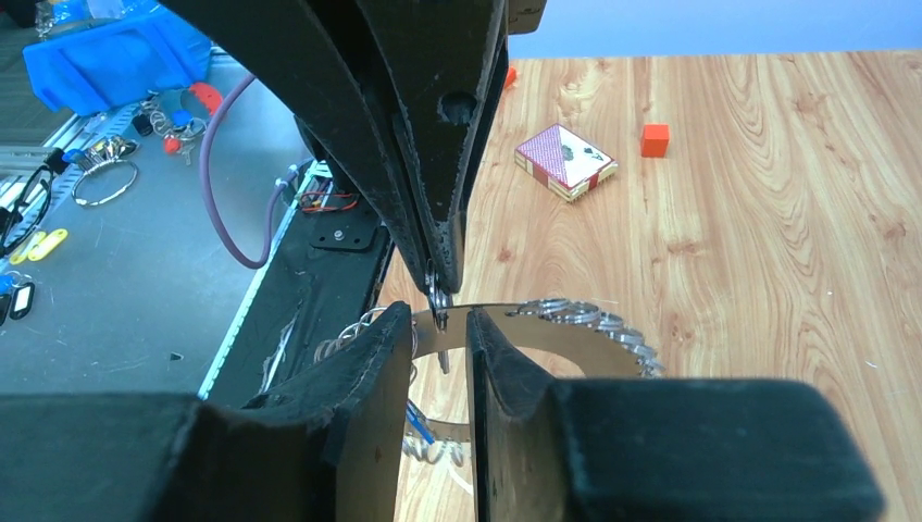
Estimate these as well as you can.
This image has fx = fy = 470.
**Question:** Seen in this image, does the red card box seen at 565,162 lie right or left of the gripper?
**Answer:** right

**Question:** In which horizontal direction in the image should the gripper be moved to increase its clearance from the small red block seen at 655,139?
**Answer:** left

